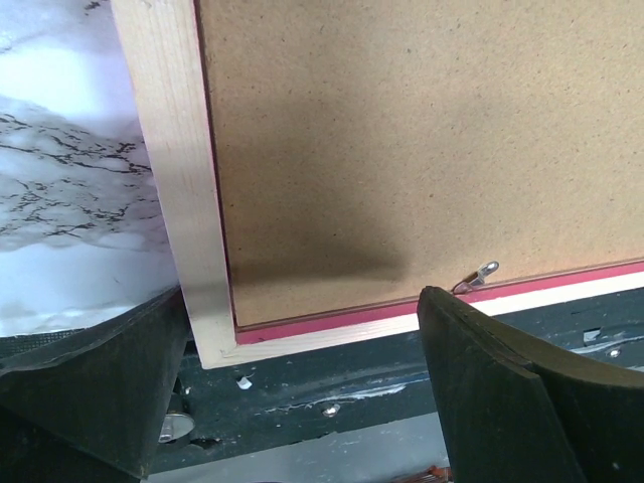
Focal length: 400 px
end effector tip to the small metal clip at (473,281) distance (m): 0.08
